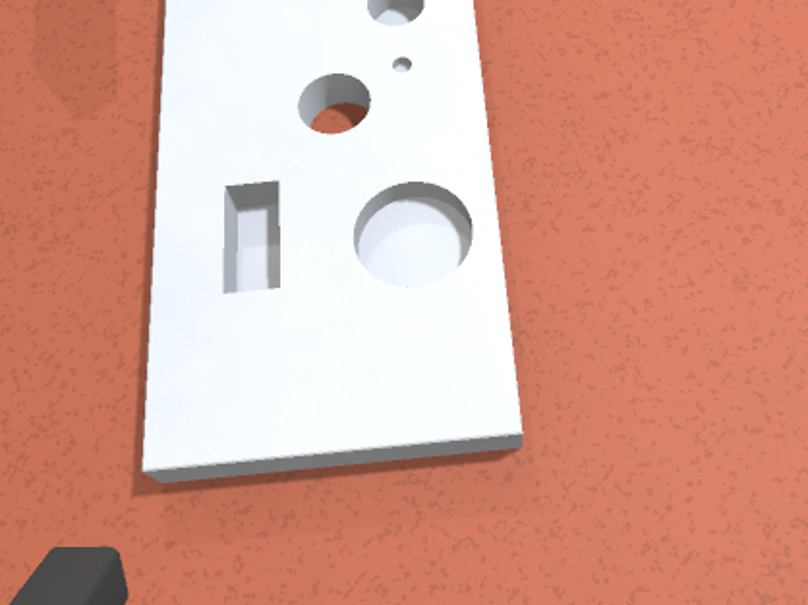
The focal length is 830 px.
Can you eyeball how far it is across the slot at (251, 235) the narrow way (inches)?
About 0.7 inches
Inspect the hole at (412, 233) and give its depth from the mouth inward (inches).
About 0.3 inches
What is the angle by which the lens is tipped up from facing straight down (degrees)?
About 26 degrees
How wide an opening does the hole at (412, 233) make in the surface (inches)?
About 1.4 inches
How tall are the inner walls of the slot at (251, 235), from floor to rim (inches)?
About 0.5 inches
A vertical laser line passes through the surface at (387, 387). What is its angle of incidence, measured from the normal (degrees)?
About 0 degrees
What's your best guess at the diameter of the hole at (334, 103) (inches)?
About 0.9 inches
